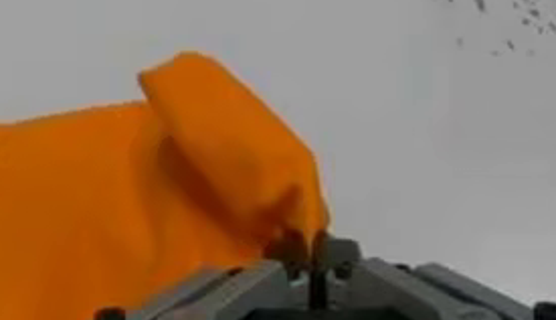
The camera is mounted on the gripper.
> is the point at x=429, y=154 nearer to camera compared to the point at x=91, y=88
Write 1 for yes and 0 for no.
0
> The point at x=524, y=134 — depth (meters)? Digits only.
0.456
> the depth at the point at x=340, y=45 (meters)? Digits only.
0.441
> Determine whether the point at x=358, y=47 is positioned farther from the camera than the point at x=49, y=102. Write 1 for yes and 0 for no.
1
